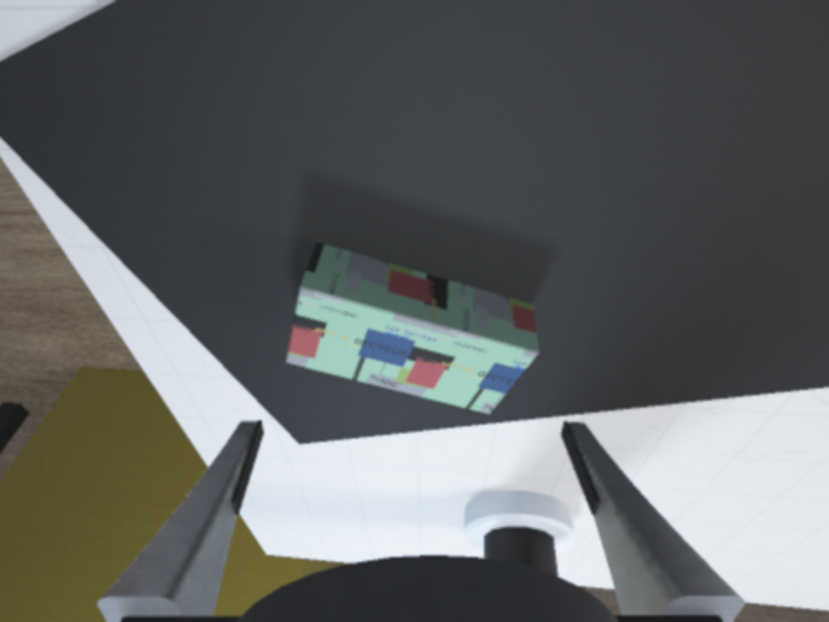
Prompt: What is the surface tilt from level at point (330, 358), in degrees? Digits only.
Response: 0

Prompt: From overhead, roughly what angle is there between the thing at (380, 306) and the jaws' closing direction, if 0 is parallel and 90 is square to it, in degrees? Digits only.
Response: 15

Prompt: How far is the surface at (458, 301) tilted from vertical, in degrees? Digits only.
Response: 0

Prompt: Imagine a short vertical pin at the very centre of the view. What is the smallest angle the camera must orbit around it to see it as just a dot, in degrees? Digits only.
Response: 46

